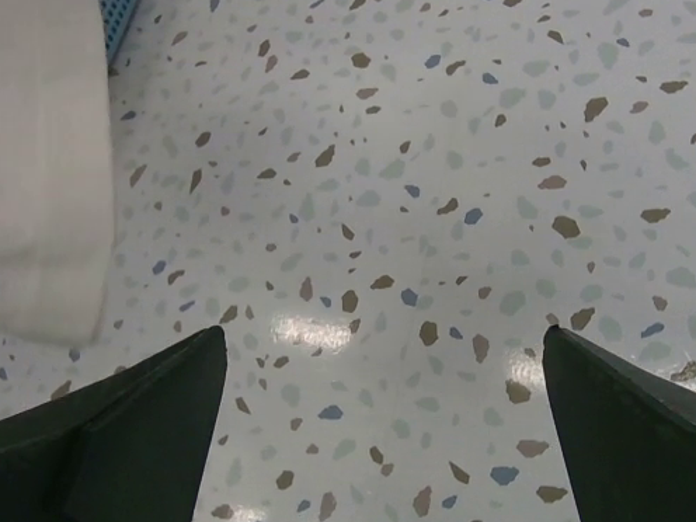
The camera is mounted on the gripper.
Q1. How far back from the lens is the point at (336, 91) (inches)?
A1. It's about 20.4 inches away.

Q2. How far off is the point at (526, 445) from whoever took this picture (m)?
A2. I'd say 0.362 meters.

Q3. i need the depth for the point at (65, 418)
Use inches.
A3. The point at (65, 418) sits about 3.4 inches away.

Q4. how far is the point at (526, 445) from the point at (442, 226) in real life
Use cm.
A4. ~17.5 centimeters

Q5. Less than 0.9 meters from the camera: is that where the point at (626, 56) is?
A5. Yes

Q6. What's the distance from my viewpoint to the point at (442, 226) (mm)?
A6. 436 millimeters from the camera.

